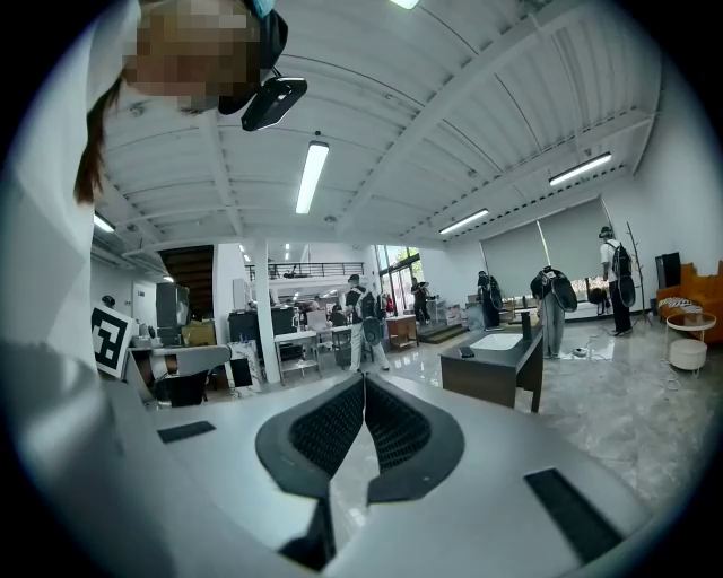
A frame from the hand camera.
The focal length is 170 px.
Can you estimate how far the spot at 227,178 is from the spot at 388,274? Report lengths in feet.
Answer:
16.5 feet
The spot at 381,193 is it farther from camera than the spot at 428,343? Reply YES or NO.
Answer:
NO
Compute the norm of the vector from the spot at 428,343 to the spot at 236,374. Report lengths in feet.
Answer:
13.1 feet
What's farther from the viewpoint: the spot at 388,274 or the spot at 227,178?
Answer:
the spot at 388,274
